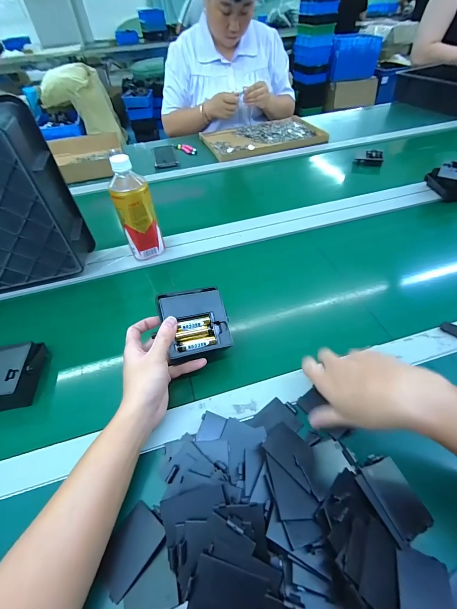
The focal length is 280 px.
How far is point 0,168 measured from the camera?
0.384m

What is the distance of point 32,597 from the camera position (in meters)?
0.207

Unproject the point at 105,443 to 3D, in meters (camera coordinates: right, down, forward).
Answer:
(-0.122, 0.138, 0.280)

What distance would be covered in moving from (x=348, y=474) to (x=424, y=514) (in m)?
0.075

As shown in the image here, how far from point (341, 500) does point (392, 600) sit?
72 mm

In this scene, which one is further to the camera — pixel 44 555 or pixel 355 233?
pixel 355 233

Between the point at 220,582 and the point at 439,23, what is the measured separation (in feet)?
7.021

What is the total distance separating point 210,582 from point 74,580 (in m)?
0.110

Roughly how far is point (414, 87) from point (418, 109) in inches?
3.35

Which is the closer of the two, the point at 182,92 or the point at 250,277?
the point at 250,277

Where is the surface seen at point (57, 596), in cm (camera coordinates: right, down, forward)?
(-13.1, 22.4, 21.7)

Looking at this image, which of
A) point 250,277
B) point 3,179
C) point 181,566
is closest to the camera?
point 181,566

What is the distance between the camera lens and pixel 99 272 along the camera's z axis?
1.833 feet

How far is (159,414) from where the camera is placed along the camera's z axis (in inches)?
13.08

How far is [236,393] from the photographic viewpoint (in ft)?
1.218

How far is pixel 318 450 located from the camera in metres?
0.310

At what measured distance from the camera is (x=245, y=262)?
622mm

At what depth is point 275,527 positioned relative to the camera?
24.7 centimetres

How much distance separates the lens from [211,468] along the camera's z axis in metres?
0.290

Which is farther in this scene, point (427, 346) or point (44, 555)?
point (427, 346)

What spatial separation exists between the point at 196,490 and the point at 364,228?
2.142 ft

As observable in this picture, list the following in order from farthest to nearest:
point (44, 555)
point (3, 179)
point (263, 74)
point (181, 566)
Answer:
point (263, 74) → point (3, 179) → point (181, 566) → point (44, 555)

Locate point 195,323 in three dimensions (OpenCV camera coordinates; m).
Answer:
(-0.044, 0.025, 0.378)
